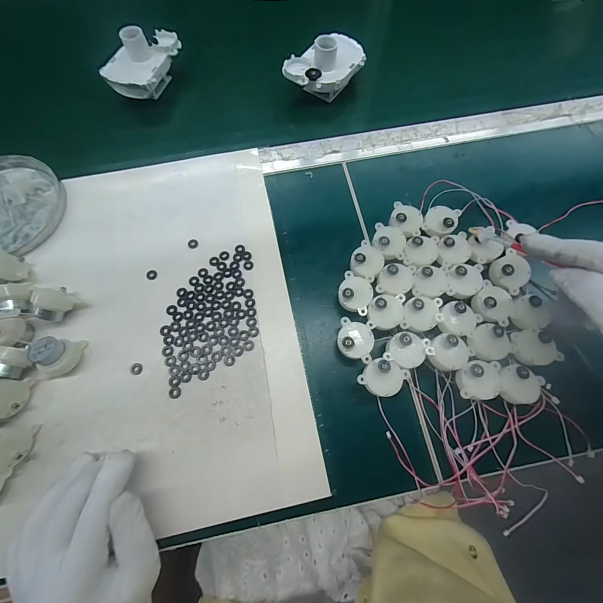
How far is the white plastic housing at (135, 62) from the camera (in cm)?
37.3
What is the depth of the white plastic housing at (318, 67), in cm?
36.1
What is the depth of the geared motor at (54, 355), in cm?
25.9
